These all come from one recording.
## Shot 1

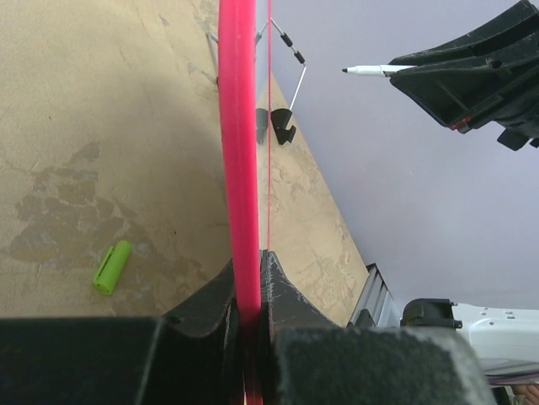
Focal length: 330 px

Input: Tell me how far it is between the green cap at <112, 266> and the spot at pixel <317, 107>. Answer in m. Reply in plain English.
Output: Somewhere around 0.63 meters.
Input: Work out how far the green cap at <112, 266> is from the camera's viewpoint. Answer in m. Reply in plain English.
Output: Close to 0.23 meters.
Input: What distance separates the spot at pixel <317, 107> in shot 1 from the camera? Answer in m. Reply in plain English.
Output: It's about 0.76 meters away.
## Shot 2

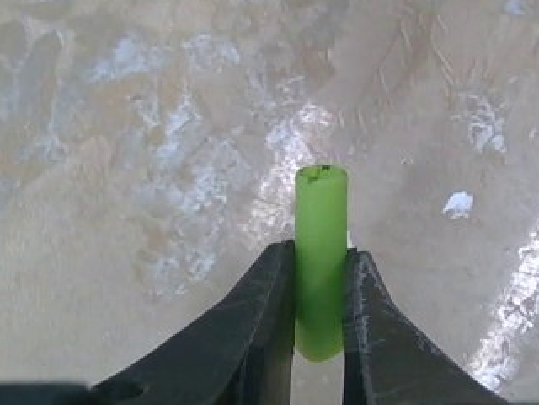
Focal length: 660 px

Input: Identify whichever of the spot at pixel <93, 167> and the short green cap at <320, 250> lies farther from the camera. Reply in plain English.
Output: I'd go with the spot at pixel <93, 167>.
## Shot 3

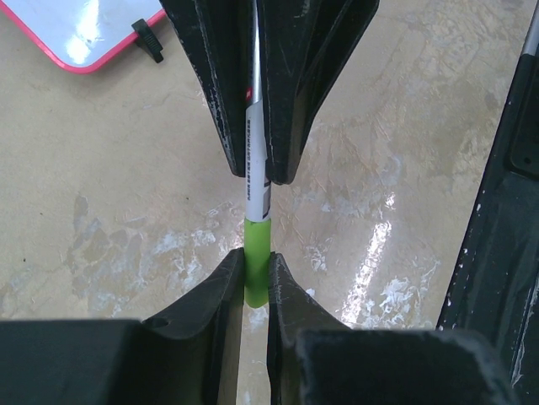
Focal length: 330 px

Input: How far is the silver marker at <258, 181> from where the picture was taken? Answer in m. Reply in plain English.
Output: The depth is 0.12 meters.
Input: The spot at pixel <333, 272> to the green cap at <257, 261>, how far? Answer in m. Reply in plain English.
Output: approx 0.16 meters
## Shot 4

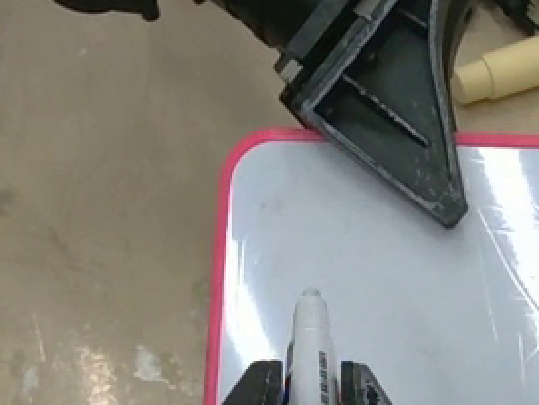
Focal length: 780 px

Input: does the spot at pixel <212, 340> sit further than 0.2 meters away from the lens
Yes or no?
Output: Yes.
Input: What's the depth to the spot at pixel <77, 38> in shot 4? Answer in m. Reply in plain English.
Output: It's roughly 0.60 meters from the lens.
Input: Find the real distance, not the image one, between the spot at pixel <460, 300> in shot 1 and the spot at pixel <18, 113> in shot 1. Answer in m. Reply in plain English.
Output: That's roughly 0.82 meters.
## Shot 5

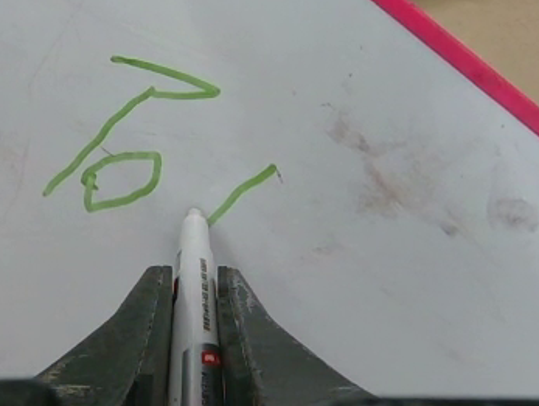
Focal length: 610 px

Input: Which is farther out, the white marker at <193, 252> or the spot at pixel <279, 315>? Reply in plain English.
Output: That's the spot at pixel <279, 315>.
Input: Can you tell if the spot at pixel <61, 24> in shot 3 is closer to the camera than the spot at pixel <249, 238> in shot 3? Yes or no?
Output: No.
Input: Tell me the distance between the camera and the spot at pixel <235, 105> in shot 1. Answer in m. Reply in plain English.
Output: Approximately 0.06 meters.
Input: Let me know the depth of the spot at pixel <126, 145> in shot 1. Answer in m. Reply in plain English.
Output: Estimated at 0.30 meters.
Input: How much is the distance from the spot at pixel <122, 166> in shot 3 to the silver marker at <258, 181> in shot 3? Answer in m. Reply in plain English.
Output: Somewhere around 0.23 meters.
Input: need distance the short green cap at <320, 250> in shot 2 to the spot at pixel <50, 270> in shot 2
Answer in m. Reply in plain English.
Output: Close to 0.13 meters.
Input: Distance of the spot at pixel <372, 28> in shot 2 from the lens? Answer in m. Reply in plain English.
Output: The spot at pixel <372, 28> in shot 2 sits about 0.23 meters away.
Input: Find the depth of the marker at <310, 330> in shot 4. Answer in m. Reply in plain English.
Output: It's 0.15 meters away.
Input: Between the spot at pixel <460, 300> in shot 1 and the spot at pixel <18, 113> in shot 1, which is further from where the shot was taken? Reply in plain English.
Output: The spot at pixel <460, 300> in shot 1 is further away.
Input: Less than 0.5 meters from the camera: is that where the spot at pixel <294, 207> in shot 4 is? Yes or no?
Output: Yes.
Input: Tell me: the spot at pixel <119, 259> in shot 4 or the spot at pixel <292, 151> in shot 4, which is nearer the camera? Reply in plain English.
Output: The spot at pixel <292, 151> in shot 4 is nearer.
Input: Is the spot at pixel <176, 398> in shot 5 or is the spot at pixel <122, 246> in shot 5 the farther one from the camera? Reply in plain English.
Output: The spot at pixel <122, 246> in shot 5 is the more distant one.
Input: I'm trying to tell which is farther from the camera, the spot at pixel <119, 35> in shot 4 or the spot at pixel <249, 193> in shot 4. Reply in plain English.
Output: The spot at pixel <119, 35> in shot 4, by depth.
